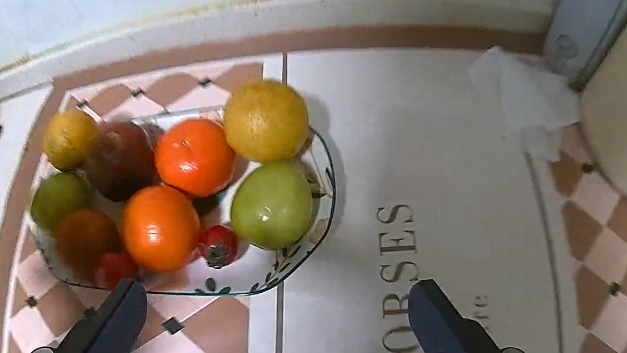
1. Counting pixel rows from the top of the image, which of the white tissue or the green fruit at (273, 201) has the lower row index?
the white tissue
2. If a tool must reach the green fruit at (273, 201) from the side facing the white tissue, is that right or left, from the camera's view?
right
3. In the camera's view, should the gripper head right or left to get from the green fruit at (273, 201) to the white tissue?
right
